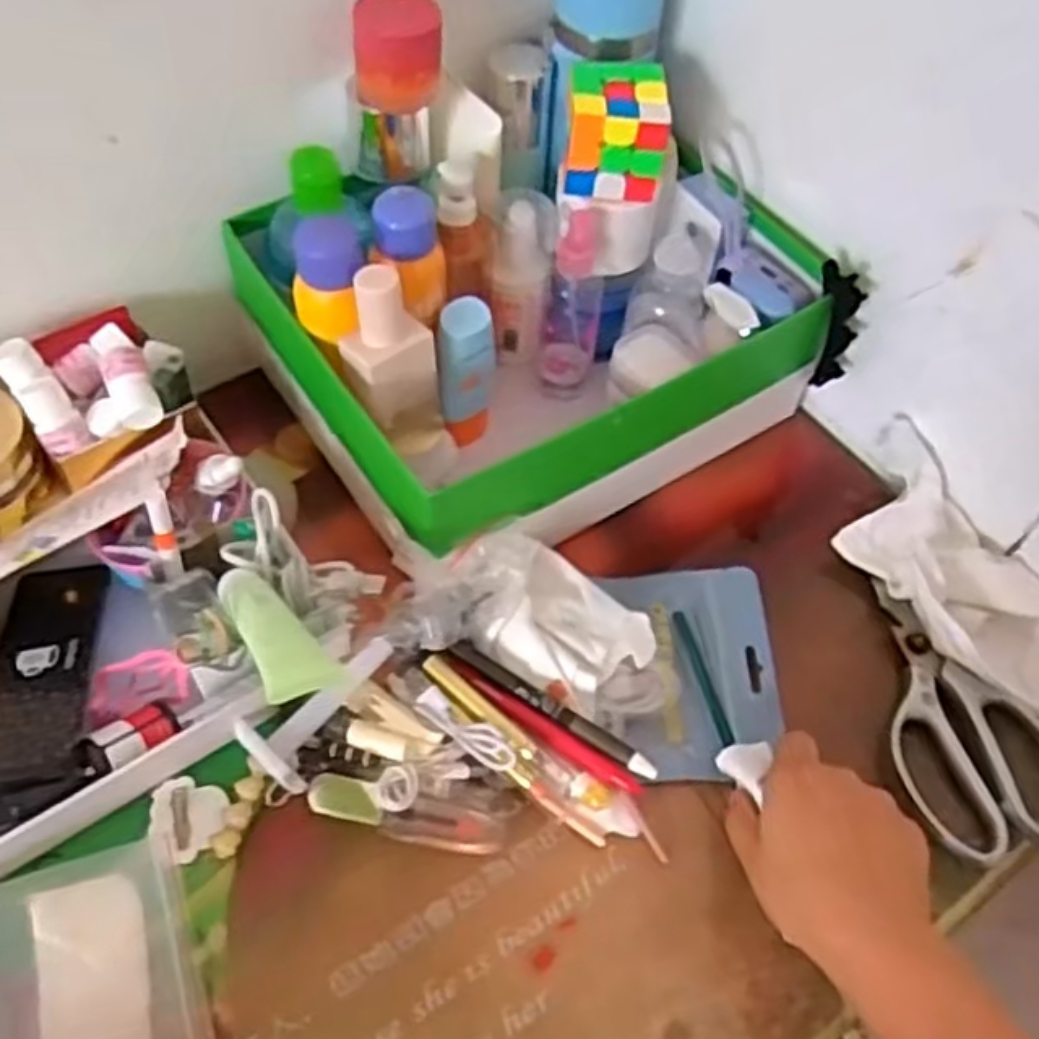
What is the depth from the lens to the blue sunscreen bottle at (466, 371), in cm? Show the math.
Edges: (462, 296), (470, 444)
True size parallel to the image plane ≈ 9.0 cm
Size in the image = √((470 - 462)² + (444 - 296)²) = 148 px
Focal length ≈ 1020 px
Distance = focal length × true size / size in the image = 1020 × 9.0 / 148 = 62.0 cm
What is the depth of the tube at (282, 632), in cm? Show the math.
Edges: (244, 568), (306, 696)
True size parallel to the image plane ≈ 6.5 cm
Size in the image = √((306 - 244)² + (696 - 568)²) = 142 px
Distance = focal length × true size / size in the image = 1020 × 6.5 / 142 = 46.7 cm
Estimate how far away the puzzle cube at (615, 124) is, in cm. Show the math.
Edges: (615, 63), (616, 203)
True size parallel to the image plane ≈ 8.2 cm
Size in the image = √((616 - 615)² + (203 - 63)²) = 140 px
Distance = focal length × true size / size in the image = 1020 × 8.2 / 140 = 59.7 cm
